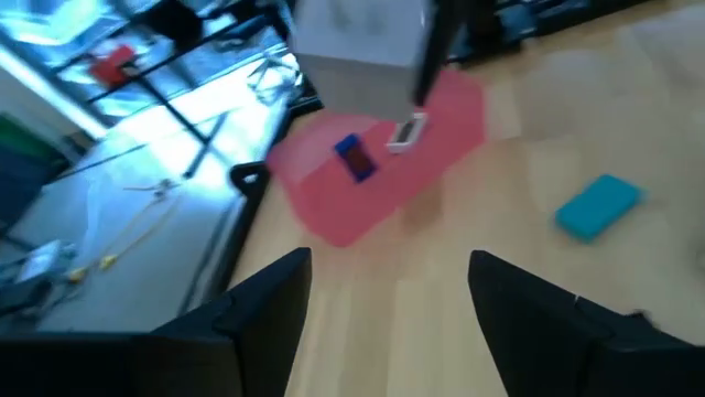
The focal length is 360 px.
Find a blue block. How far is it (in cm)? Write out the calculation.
Location: (610, 196)
Edge pixels: (567, 231), (627, 183)
Size in the image = √((627 - 567)² + (231 - 183)²) = 77 px
Real size ≈ 6.4 cm
Distance from the camera = focal length × real size / size in the image = 360 × 6.4 / 77 = 29.9 cm
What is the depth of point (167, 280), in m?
2.01
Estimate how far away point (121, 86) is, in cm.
218.5
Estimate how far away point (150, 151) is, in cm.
337.4
